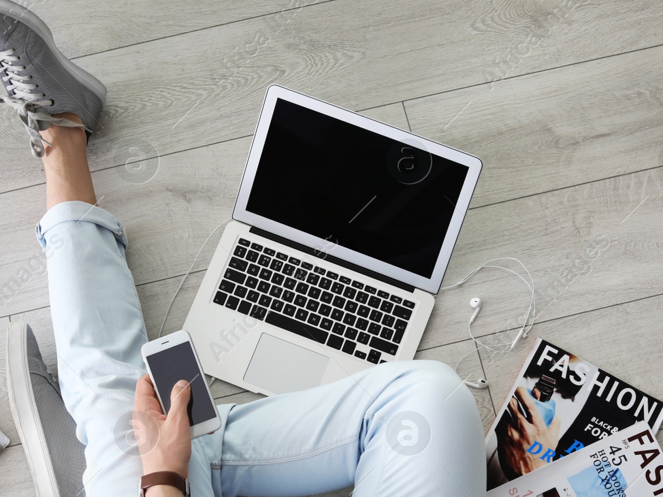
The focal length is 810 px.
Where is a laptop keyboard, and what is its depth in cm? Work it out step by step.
Pixel: (314, 303)
Edges: (225, 270), (403, 333)
Apparent size = √((403 − 225)² + (333 − 270)²) = 189 px
Physical size ≈ 25.6 cm
Depth = focal length × physical size / apparent size = 810 × 25.6 / 189 = 109.7 cm
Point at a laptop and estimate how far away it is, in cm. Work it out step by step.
Pixel: (327, 248)
Edges: (238, 386), (403, 131)
Apparent size = √((403 − 238)² + (386 − 131)²) = 304 px
Physical size ≈ 40.7 cm
Depth = focal length × physical size / apparent size = 810 × 40.7 / 304 = 108.4 cm
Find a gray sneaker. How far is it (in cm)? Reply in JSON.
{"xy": [47, 436], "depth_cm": 103.5}
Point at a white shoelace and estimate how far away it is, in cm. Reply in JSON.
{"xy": [27, 99], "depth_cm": 112.0}
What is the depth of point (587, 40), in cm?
119.0
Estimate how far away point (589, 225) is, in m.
1.153
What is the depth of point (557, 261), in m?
1.144
